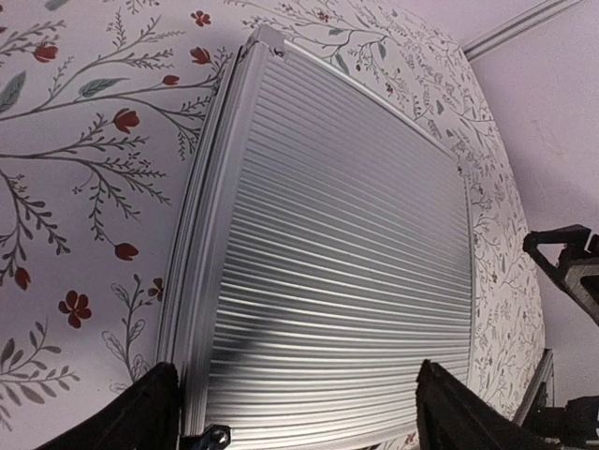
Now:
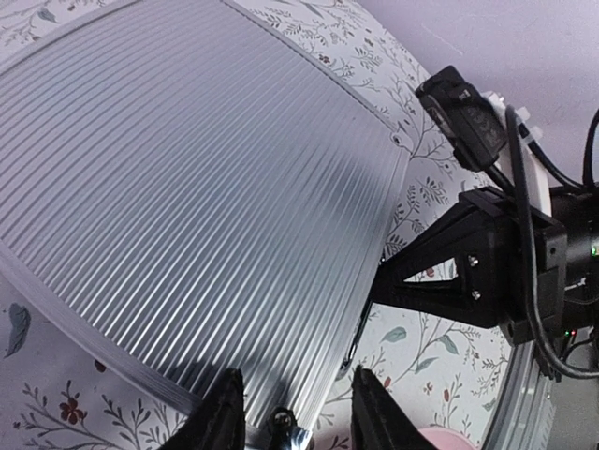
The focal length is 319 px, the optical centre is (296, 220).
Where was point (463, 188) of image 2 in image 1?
[518, 312]
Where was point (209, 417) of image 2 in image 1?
on the gripper
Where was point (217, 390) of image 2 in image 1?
on the gripper
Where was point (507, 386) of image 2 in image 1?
out of view
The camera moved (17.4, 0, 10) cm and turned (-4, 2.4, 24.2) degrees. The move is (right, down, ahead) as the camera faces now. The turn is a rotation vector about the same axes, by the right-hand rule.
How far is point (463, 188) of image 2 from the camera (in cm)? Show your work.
Same point in image 1: (518, 312)
Lens distortion: too large to triangulate
Depth ≈ 34.9 cm
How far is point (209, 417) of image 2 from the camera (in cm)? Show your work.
Same point in image 1: it moves with the camera, so can't triangulate
Depth ≈ 6.5 cm
